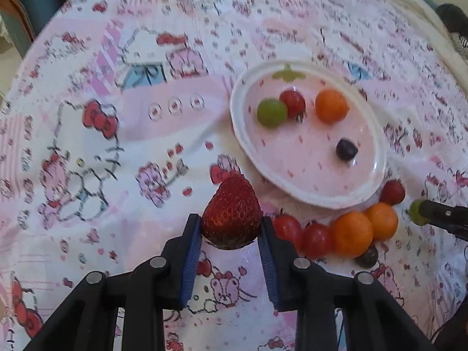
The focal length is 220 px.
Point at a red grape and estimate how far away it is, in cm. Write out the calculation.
Position in the image: (290, 97)
Edges: (286, 89), (301, 117)
Apparent size = √((301 - 286)² + (117 - 89)²) = 32 px
True size ≈ 3.5 cm
Depth = focal length × true size / apparent size = 220 × 3.5 / 32 = 24.1 cm
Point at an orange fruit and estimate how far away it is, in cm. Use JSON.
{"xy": [351, 229], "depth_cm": 16.3}
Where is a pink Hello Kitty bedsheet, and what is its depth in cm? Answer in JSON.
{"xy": [113, 140], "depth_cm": 18.8}
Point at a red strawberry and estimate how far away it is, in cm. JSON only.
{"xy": [232, 216], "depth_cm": 10.5}
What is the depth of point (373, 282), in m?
0.06
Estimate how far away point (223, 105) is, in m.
0.22
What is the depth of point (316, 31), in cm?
31.8
